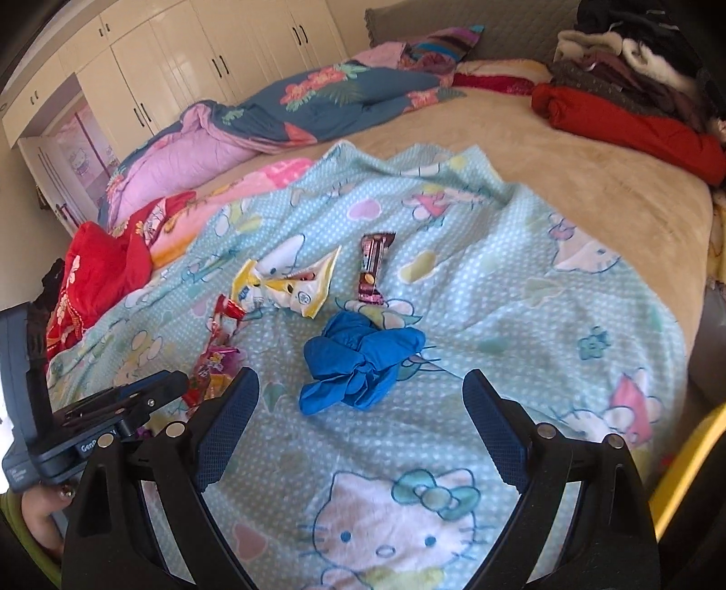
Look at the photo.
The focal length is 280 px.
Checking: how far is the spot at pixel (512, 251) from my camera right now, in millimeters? 207 mm
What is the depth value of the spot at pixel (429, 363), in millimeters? 180 mm
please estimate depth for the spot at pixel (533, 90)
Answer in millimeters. 463 mm
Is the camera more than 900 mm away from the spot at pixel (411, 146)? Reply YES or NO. NO
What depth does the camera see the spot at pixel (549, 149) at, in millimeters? 347 mm
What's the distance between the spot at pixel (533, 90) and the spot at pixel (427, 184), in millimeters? 568 mm
